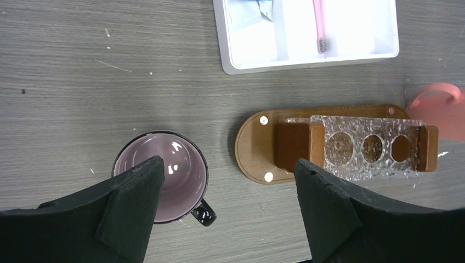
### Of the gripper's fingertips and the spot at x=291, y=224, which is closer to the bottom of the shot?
The spot at x=291, y=224 is closer to the bottom edge than the gripper's fingertips.

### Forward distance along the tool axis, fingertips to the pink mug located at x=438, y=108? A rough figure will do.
I'd say 17 centimetres.

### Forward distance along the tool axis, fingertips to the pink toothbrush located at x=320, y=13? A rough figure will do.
I'd say 29 centimetres.

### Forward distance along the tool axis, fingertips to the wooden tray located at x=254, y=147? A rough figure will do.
I'd say 10 centimetres.

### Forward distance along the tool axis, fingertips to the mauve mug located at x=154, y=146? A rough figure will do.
I'd say 10 centimetres.

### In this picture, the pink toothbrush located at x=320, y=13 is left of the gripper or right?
That's right.

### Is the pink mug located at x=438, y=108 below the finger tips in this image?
No.

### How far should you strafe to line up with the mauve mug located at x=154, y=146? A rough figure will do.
My estimate is 10 centimetres left.

